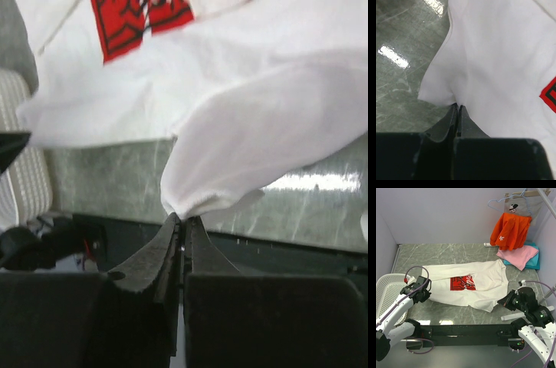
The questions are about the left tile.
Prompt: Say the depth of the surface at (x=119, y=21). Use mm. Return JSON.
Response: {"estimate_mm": 393}

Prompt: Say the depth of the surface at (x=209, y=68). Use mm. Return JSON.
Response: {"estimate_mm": 315}

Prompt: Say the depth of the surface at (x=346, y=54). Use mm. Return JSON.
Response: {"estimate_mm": 221}

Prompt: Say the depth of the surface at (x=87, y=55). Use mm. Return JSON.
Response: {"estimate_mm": 458}

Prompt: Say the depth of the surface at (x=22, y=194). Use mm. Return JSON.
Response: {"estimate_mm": 605}

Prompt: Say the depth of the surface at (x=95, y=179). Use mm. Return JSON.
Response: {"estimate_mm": 538}

